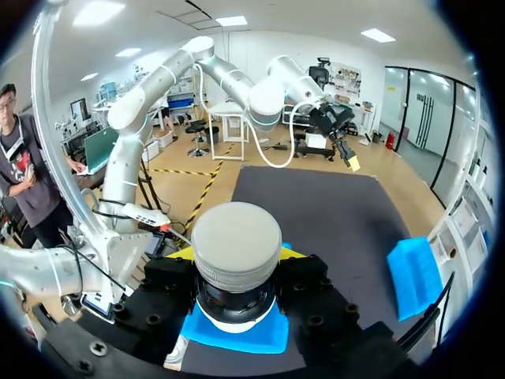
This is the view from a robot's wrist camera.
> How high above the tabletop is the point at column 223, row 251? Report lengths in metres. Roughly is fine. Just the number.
0.31
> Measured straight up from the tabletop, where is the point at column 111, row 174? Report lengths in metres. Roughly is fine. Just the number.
0.17
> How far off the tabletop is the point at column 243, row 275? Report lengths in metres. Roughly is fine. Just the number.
0.31
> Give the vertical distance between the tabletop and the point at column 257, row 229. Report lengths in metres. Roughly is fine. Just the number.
0.31
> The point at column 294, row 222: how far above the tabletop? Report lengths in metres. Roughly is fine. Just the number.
0.00
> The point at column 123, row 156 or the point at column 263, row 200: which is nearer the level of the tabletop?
point at column 263, row 200
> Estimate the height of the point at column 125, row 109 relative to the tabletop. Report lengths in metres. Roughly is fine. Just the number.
0.34
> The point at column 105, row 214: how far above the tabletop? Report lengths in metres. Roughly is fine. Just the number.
0.10
